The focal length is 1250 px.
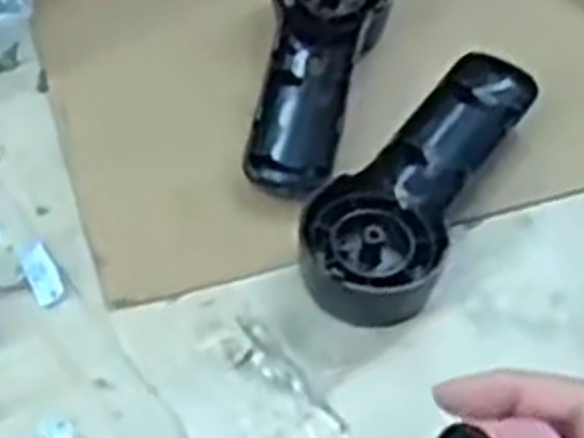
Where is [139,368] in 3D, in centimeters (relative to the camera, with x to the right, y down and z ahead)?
(-6.1, 6.0, 50.7)

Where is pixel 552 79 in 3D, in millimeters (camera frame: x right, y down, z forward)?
(126, -68, 600)

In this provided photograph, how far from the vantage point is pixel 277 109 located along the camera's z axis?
576mm

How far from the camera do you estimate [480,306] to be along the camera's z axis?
0.53 meters

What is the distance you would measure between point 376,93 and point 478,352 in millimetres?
138

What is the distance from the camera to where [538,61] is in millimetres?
607

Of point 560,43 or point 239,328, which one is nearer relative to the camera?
point 239,328

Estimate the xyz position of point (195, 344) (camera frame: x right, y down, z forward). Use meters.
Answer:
(-0.039, 0.051, 0.514)

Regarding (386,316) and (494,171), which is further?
(494,171)

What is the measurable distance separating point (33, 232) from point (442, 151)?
0.18m

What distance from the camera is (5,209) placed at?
55.5 cm

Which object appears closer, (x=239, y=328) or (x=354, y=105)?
(x=239, y=328)

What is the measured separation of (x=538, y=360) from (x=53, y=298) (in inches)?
8.00

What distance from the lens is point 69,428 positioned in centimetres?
48.9

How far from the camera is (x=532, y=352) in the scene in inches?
20.17

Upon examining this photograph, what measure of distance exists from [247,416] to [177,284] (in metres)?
0.07

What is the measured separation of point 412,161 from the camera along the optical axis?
556 mm

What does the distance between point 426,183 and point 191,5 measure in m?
0.17

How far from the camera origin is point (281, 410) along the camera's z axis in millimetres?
494

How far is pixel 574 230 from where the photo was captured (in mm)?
557

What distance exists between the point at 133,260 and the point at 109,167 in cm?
5.6
